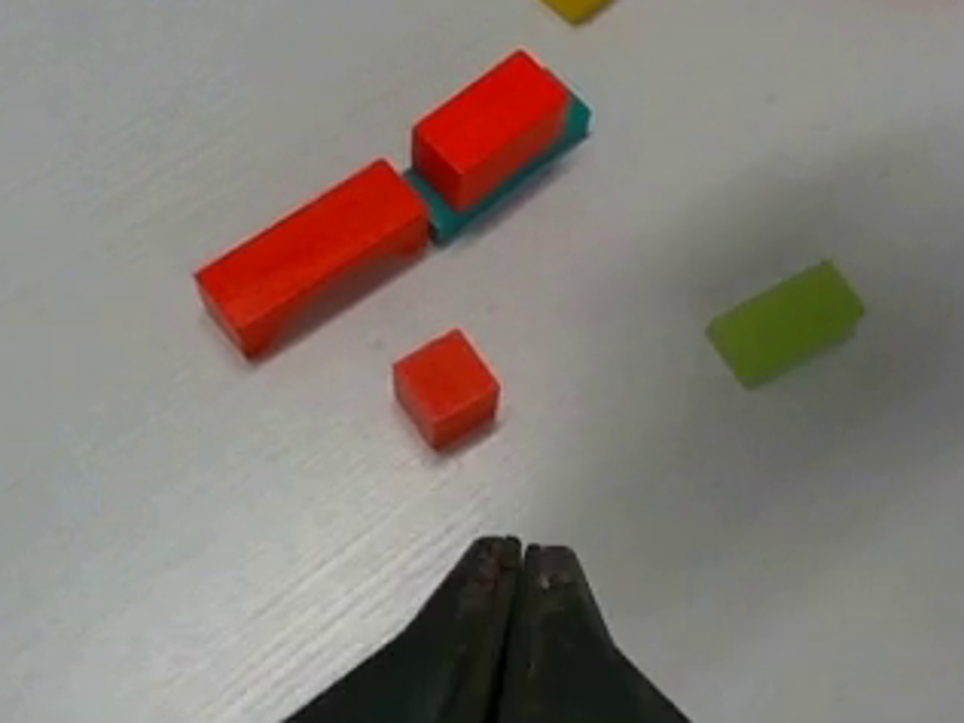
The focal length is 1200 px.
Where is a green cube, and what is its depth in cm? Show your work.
Position in the image: (788, 324)
Edges: (770, 291), (806, 359)
Size in the image = sqrt((806 - 770)^2 + (359 - 291)^2) = 77 px
Real size: about 2.7 cm
Distance from the camera = focal length * real size / size in the image = 1200 * 2.7 / 77 = 42.1 cm
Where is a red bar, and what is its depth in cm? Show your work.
Position in the image: (367, 218)
Edges: (217, 319), (415, 192)
Size in the image = sqrt((415 - 217)^2 + (319 - 192)^2) = 235 px
Real size: about 7.7 cm
Distance from the camera = focal length * real size / size in the image = 1200 * 7.7 / 235 = 39.3 cm
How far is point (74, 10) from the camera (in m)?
0.433
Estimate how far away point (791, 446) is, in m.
0.410
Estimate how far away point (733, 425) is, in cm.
40.9
